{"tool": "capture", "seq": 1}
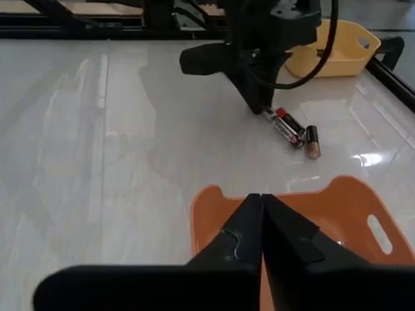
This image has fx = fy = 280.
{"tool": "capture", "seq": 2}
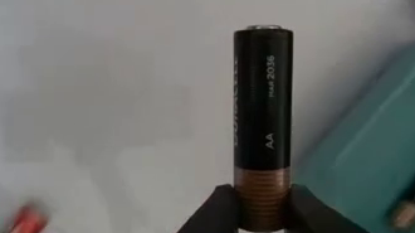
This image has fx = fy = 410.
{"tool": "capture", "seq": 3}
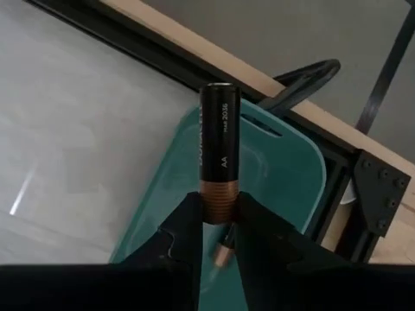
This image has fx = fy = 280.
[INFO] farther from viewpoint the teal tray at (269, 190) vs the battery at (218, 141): teal tray
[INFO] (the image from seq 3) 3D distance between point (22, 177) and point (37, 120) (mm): 43
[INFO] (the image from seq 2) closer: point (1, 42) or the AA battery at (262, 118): AA battery at (262, 118)
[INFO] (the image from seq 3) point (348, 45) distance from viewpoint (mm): 941
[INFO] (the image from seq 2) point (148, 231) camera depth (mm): 225
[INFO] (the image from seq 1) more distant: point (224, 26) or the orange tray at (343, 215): point (224, 26)
